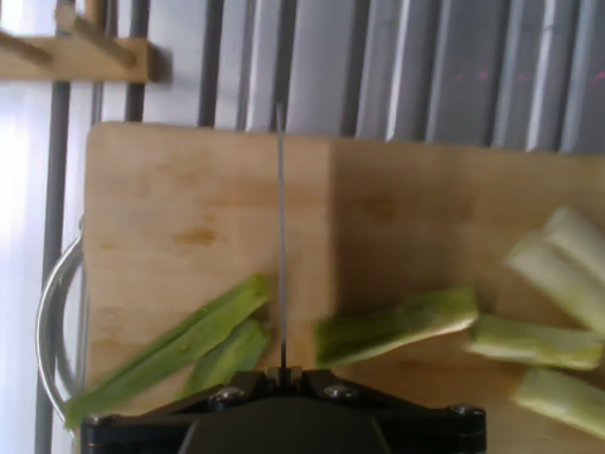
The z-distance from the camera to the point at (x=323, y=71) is 30.7 centimeters.
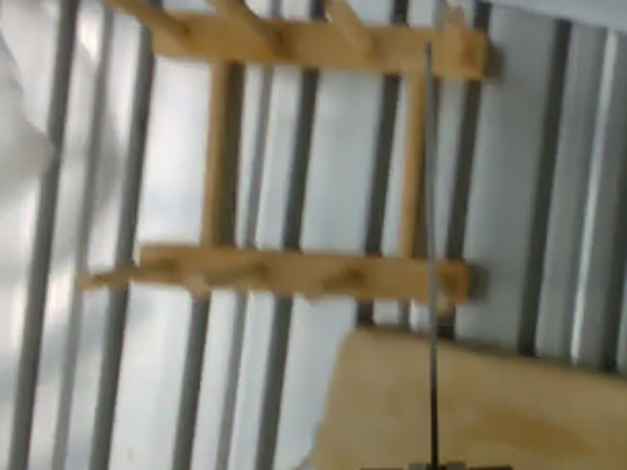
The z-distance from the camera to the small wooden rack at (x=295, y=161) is 41.4 centimeters.
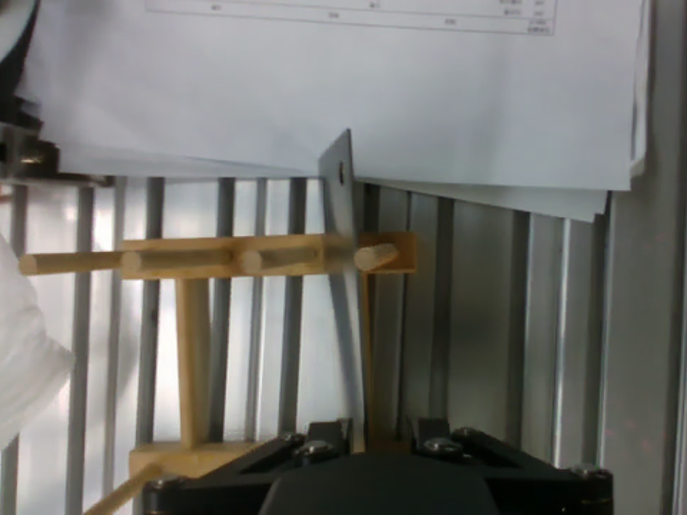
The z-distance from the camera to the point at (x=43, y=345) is 33.8 centimeters.
